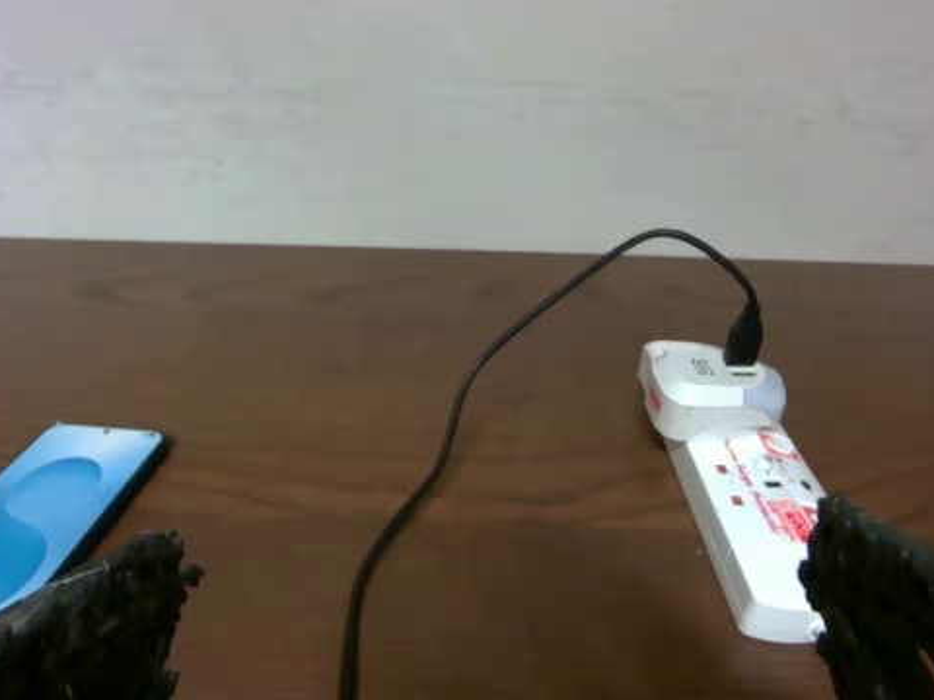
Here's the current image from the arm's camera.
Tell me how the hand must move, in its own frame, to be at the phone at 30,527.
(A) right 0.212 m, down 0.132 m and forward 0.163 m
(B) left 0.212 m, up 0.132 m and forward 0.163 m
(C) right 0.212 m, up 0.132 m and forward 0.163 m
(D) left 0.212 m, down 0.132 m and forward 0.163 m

D

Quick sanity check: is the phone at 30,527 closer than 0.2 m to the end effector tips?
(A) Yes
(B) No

B

